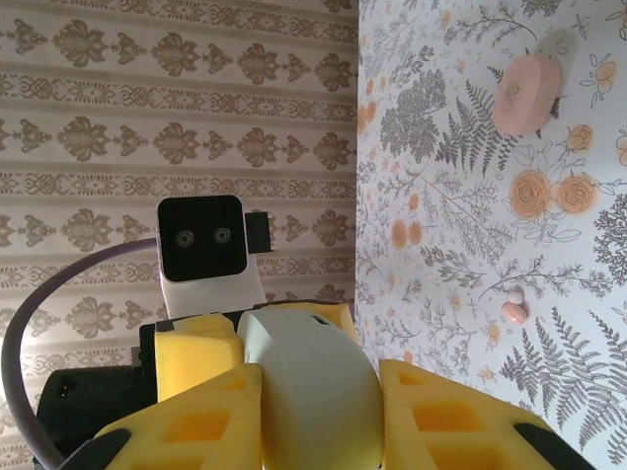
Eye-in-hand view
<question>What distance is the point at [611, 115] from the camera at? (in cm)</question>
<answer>25.1 cm.</answer>
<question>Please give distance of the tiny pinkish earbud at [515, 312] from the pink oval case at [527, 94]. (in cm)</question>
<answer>17.3 cm.</answer>
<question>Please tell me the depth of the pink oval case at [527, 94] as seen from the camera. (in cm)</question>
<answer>28.4 cm.</answer>
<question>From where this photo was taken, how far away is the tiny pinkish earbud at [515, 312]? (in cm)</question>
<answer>31.7 cm.</answer>
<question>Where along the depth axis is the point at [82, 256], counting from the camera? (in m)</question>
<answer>0.609 m.</answer>
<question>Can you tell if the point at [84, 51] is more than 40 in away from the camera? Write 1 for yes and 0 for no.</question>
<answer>0</answer>
